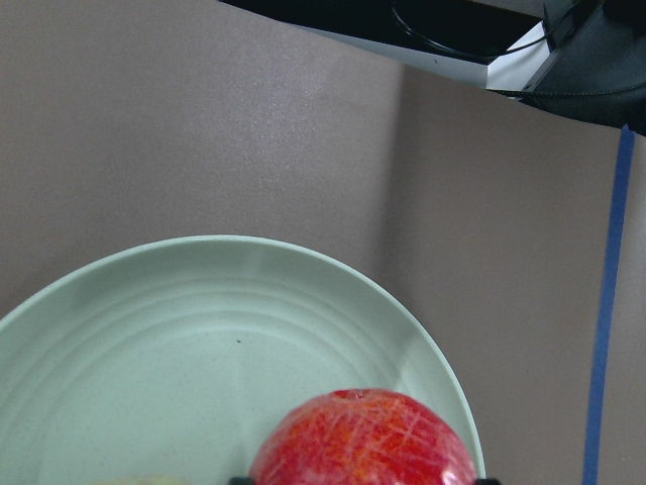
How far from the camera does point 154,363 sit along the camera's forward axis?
0.669ft

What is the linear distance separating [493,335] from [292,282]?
120 millimetres

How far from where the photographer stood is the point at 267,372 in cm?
21.7

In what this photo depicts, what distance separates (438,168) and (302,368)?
0.434 ft

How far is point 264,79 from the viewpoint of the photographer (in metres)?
0.242

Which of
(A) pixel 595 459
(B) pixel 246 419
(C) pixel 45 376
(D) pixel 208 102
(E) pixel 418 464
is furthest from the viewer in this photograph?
(A) pixel 595 459

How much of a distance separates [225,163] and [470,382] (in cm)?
17.1

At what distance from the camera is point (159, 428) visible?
0.201m

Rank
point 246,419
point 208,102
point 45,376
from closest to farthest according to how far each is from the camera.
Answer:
point 45,376 → point 246,419 → point 208,102

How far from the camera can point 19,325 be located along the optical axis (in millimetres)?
173

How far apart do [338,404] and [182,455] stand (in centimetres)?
9.1

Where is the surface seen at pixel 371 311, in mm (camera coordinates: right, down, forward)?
(23, 33, 218)

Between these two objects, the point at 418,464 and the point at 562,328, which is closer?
the point at 418,464

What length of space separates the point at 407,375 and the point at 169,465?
11.3 cm

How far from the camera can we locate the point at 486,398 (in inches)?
9.80

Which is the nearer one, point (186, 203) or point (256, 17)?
point (186, 203)

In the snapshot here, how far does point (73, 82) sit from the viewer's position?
217 millimetres

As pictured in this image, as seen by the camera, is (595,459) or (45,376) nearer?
(45,376)

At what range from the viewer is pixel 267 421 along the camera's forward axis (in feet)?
0.701

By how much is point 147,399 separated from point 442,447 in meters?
0.126

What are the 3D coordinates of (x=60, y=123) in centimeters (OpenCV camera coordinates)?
(-12.1, -5.4, 21.3)

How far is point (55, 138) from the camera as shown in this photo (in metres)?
0.212

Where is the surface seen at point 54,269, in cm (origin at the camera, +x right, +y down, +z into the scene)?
(-11.8, 1.2, 20.4)
